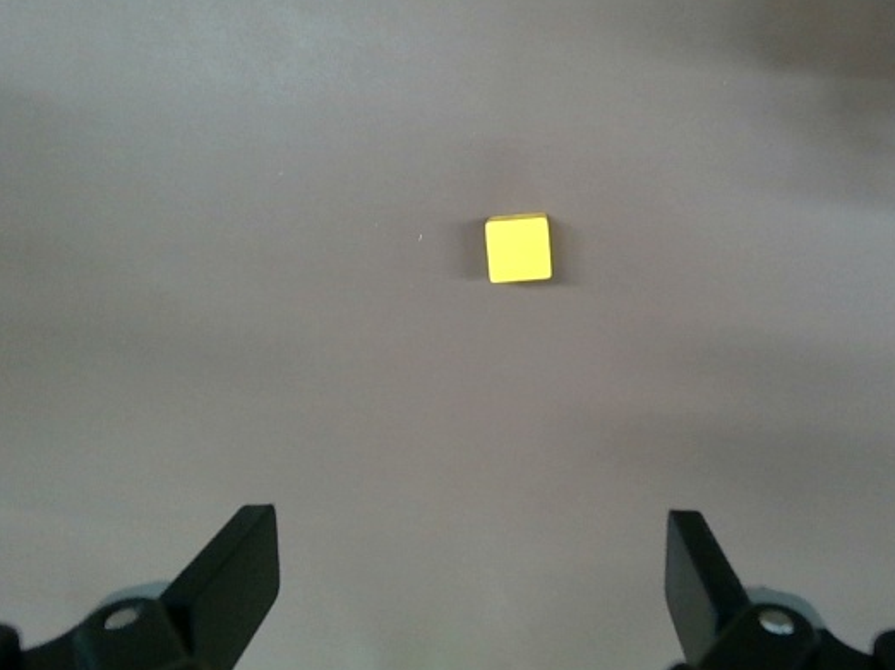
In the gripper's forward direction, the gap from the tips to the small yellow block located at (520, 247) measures 15.5 inches.
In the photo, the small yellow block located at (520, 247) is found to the right of the gripper.
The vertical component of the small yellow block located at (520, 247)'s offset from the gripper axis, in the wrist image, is 1.8 inches up.
